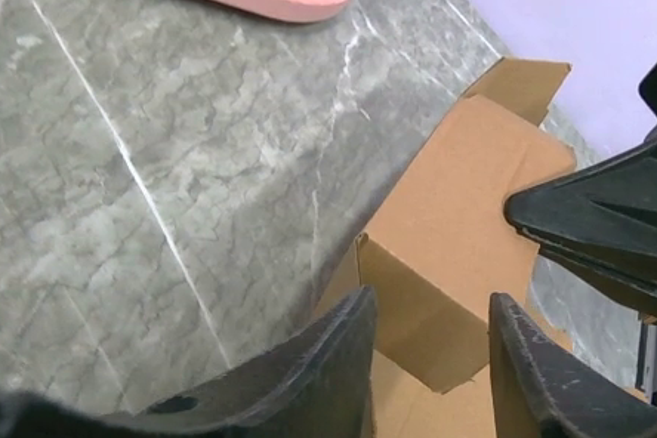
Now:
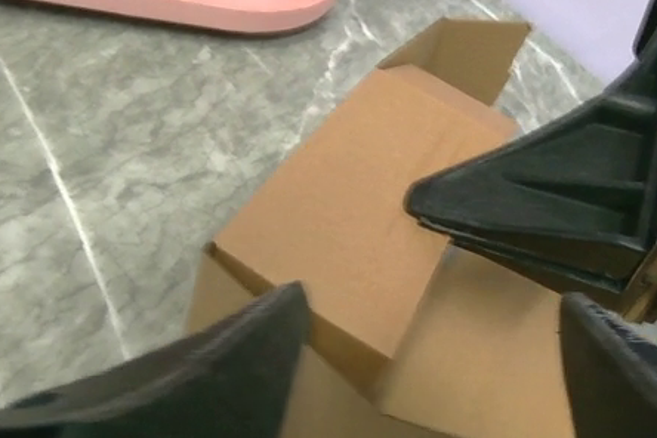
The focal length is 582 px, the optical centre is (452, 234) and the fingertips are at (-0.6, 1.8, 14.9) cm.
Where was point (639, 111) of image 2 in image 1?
out of view
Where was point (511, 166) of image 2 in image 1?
[590, 188]
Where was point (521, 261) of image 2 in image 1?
[595, 270]
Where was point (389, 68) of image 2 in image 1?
[471, 97]
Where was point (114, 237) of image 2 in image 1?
[193, 232]
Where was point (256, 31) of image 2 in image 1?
[291, 20]
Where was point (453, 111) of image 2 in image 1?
[529, 137]
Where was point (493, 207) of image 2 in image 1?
[581, 223]
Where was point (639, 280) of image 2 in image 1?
out of view
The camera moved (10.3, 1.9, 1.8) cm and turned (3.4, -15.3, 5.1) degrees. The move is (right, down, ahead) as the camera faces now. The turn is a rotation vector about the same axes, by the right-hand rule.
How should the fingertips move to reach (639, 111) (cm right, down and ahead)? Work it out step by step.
Same point in image 1: out of view, so can't triangulate
Depth by eye ≈ 20.0 cm
Right of the camera = (x - centre x) × depth / focal length = (639 - 452) × 20.0 / 582 = 6.4 cm
Down from the camera = (y - centre y) × depth / focal length = (111 - 234) × 20.0 / 582 = -4.2 cm
Offset = (right, down, depth) - fingertips = (6.4, -4.2, 20.0) - (-0.6, 1.8, 14.9) = (7.0, -6.0, 5.1) cm
If I closed now, would that point be between the fingertips? no
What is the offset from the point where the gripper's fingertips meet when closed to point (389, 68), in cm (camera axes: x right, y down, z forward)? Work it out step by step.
Same point in image 1: (471, 97)
Lens distortion: small
Corrected for the turn = (471, 97) rotated by (-3.4, 15.3, -5.1) degrees = (619, 120)
Shift in x = 619 - 389 = 230 px
Pixels from centre = 619 - 452 = 167 px
Depth = (focal length × move right - pixels from centre × move ahead) / shift = (582 × 10.3 - 167 × 1.8) / 230 = (5994.6 - 300.6) / 230 = 5694 / 230 = 24.8 cm
Right of the camera = (x - centre x) × depth / focal length = (389 - 452) × 24.8 / 582 = -2.7 cm
Down from the camera = (y - centre y) × depth / focal length = (68 - 234) × 24.8 / 582 = -7.1 cm
Offset = (right, down, depth) - fingertips = (-2.7, -7.1, 24.8) - (-0.6, 1.8, 14.9) = (-2.1, -8.9, 9.9) cm
If I closed now, would that point be between the fingertips? no
